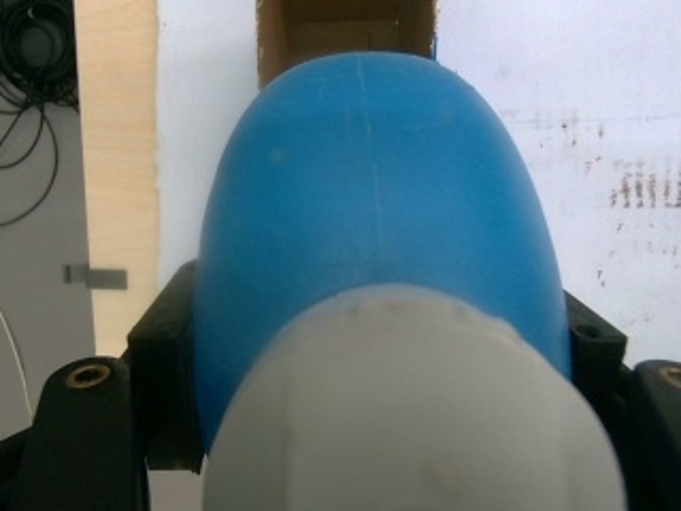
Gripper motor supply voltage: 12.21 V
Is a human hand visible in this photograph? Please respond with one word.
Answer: No
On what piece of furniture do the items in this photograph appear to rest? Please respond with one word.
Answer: Table
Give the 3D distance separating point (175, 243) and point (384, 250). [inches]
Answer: Roughly 16.1 inches.
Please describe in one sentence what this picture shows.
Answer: A black gripper holds a smooth, rounded blue object with a whitish end above a light-coloured surface, with an open brown box partly visible behind it and dark cables at the upper left.
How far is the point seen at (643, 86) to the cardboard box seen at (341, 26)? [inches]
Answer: Roughly 10.5 inches.
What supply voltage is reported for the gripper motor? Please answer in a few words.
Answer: 12.21 V
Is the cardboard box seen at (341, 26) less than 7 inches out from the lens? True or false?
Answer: False.
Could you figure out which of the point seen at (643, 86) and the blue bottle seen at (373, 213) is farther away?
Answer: The point seen at (643, 86).
